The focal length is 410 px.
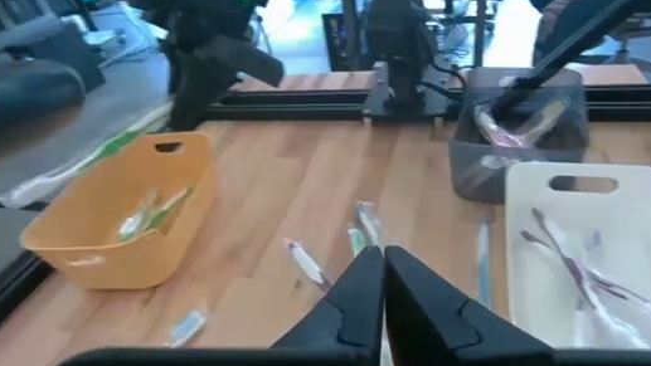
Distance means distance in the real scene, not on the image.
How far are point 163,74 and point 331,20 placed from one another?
5.853 ft

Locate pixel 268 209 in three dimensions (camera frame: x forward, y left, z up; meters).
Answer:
(0.514, 0.069, -0.033)

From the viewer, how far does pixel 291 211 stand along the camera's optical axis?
502 mm

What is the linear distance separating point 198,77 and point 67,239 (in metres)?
0.248

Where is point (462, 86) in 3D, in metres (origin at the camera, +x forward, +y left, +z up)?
(0.585, -0.201, 0.142)

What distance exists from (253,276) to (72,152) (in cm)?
271.2

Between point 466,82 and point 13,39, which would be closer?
point 466,82

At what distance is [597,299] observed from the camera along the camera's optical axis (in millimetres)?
276

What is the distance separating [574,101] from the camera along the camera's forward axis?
47.5 cm

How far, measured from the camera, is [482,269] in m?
0.378

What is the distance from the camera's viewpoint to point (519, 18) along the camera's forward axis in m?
2.933

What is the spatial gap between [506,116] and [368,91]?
0.240 metres

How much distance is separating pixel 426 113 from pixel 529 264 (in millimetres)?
295

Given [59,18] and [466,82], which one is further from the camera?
[59,18]

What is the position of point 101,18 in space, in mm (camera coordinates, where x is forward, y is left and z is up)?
(4628, 2461, 1818)

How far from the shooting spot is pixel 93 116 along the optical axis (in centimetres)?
308.8

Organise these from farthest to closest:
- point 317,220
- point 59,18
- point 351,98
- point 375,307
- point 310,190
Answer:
point 59,18
point 351,98
point 310,190
point 317,220
point 375,307

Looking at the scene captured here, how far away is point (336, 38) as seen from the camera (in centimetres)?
251.7

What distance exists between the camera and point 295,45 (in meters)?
3.444

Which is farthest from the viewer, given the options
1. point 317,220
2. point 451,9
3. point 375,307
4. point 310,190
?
point 451,9

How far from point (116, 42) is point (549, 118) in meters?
4.472

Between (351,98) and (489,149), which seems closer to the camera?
(489,149)

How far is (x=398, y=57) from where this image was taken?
568 millimetres
